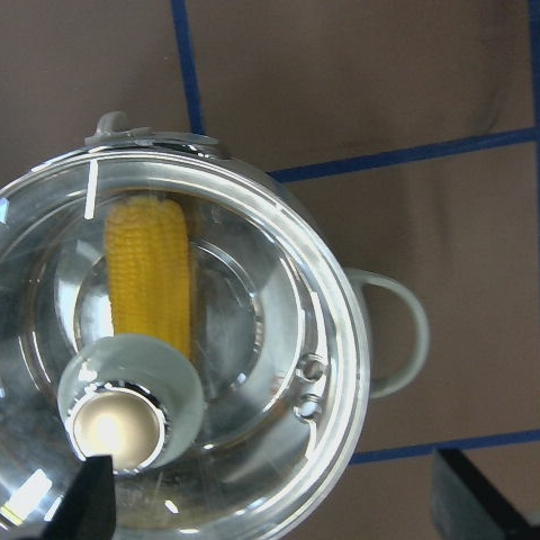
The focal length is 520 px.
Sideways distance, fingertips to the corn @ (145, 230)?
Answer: left: 6.0 cm
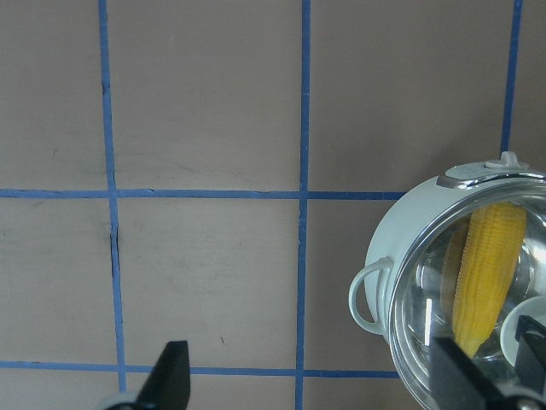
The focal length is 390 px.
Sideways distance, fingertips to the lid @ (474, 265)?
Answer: right: 19.5 cm
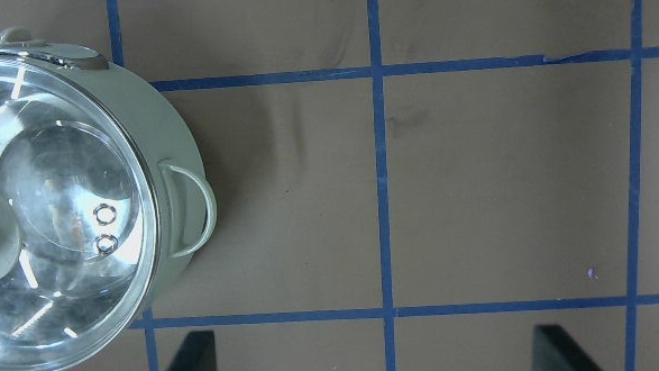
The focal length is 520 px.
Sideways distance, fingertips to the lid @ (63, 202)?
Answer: left: 23.9 cm
